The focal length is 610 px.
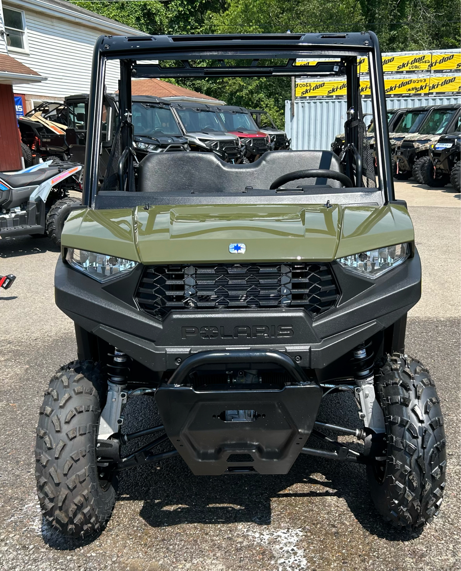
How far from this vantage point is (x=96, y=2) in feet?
111

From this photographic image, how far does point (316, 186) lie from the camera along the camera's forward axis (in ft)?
10.5

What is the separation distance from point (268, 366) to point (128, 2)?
36.4 m

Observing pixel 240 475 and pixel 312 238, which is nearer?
pixel 312 238

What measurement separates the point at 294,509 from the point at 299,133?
2149cm

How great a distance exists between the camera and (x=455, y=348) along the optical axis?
4.80 m

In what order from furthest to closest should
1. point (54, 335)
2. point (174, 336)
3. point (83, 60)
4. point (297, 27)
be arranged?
point (297, 27) > point (83, 60) > point (54, 335) > point (174, 336)

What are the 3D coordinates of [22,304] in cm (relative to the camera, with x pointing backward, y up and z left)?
(-617, -19, 211)

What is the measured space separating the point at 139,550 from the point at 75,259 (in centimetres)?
123

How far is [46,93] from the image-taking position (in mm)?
21766

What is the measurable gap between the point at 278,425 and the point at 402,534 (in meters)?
0.82

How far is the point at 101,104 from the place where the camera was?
303 cm

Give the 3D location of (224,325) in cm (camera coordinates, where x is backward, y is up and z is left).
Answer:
(-226, -15, 2)

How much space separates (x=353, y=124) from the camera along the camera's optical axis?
3557 millimetres

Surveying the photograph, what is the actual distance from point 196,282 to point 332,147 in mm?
2448

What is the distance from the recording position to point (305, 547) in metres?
2.53

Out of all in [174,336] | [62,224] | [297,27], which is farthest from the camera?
[297,27]

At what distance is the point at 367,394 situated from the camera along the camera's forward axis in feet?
8.24

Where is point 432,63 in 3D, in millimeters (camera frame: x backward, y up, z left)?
(-23109, 8426, -7654)

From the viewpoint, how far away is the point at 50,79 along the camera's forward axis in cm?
2212

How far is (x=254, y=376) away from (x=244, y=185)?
1.52 m

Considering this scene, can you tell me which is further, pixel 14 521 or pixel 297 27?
pixel 297 27

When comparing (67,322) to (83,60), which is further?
(83,60)
